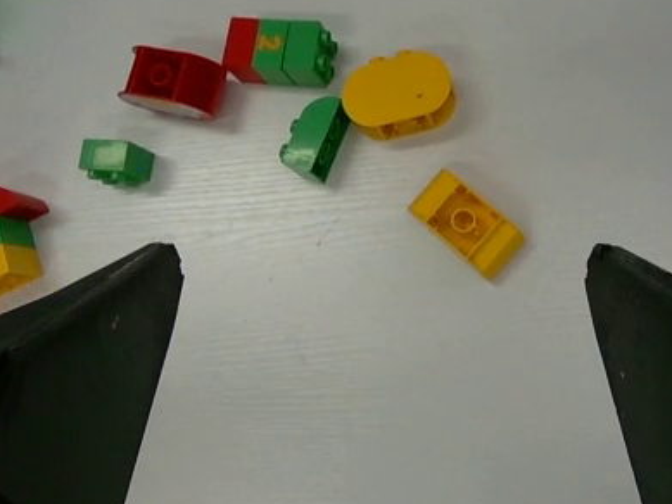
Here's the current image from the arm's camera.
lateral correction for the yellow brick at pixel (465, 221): Right.
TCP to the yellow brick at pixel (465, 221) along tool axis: 143 mm.
